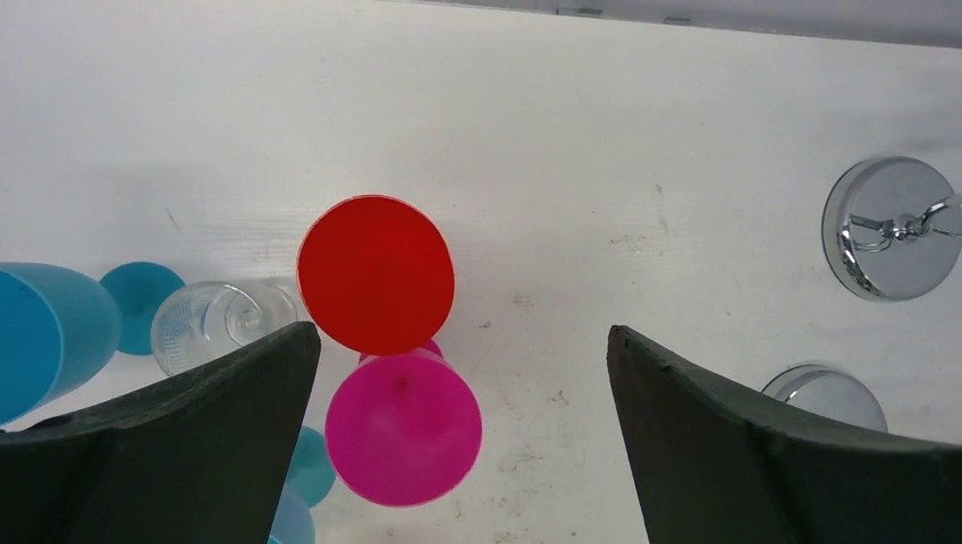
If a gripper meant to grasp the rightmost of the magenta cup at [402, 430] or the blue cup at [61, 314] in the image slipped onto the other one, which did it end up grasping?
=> the blue cup
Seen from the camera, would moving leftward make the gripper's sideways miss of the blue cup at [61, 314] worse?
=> no
